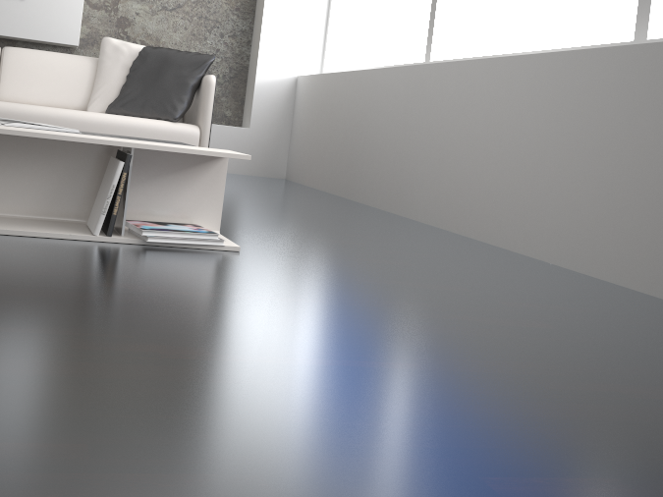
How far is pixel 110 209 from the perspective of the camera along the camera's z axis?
8.86 feet

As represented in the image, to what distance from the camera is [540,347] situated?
200cm

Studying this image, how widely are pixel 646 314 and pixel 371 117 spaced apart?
123 inches

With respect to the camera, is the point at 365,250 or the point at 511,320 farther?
the point at 365,250

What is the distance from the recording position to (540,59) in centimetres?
373

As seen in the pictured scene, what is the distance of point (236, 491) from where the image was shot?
102 cm

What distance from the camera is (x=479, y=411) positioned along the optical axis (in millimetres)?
1455

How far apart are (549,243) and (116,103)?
2472 millimetres

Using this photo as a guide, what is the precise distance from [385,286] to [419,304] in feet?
0.77

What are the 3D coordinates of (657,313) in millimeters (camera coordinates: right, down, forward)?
(960, 185, 2679)

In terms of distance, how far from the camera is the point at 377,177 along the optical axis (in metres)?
5.35

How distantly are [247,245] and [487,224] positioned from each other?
149 centimetres

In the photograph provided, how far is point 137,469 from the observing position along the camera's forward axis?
104 cm

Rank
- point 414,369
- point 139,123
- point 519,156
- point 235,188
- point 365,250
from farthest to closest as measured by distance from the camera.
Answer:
point 235,188 > point 139,123 > point 519,156 > point 365,250 > point 414,369

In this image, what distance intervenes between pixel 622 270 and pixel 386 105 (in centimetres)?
240

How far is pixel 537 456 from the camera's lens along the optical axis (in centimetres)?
128

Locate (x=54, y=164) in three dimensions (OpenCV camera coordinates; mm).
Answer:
(-925, -276, 2828)

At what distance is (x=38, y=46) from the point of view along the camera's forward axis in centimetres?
666

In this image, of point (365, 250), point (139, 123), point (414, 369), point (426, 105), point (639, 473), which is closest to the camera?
point (639, 473)

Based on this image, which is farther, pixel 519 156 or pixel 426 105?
pixel 426 105

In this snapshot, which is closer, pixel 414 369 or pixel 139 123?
pixel 414 369

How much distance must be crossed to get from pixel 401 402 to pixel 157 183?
68.7 inches

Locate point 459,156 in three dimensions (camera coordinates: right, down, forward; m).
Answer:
(0.64, -0.46, 4.37)
